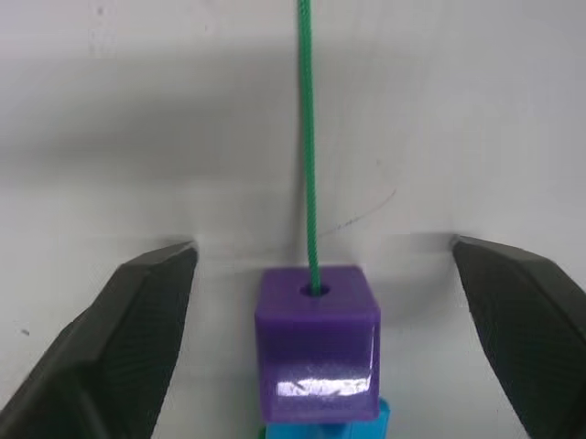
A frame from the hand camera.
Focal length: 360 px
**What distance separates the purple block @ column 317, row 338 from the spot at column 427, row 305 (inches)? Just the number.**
1.7

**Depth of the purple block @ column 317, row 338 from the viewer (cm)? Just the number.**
8.1

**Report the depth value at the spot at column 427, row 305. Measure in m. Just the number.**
0.106

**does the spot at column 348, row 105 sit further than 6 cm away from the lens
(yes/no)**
Yes

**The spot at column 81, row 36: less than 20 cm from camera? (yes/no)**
Yes

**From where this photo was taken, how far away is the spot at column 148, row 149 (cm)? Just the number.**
9.5

